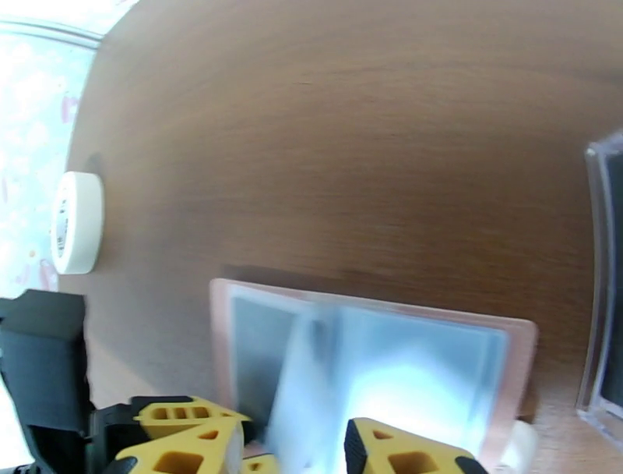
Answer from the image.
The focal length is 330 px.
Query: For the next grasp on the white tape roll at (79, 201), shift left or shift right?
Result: Left
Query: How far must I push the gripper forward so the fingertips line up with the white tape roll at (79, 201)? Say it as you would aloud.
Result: Two hundred four millimetres
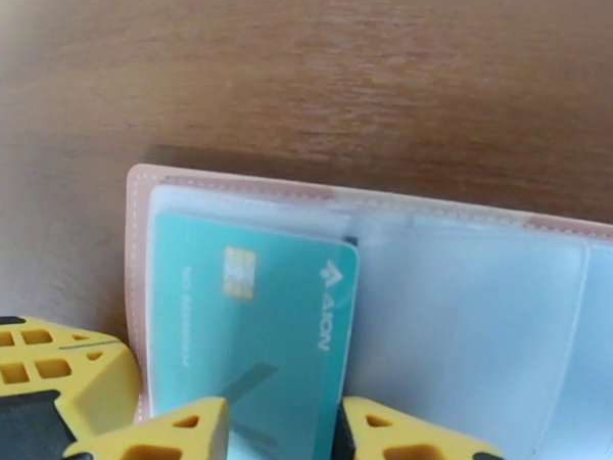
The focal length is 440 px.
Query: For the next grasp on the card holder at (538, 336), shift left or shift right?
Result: Right
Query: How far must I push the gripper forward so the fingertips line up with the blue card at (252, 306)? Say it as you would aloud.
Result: Sixteen millimetres
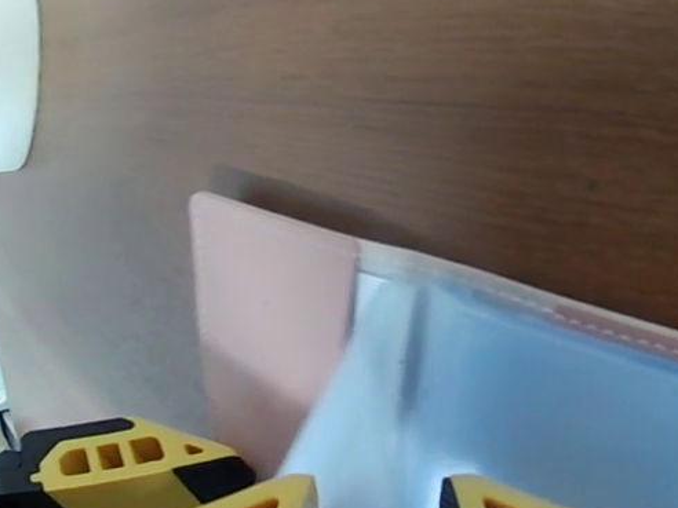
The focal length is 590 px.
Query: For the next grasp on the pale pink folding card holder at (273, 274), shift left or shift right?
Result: Left
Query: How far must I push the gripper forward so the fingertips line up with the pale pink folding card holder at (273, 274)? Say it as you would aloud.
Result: Sixty millimetres
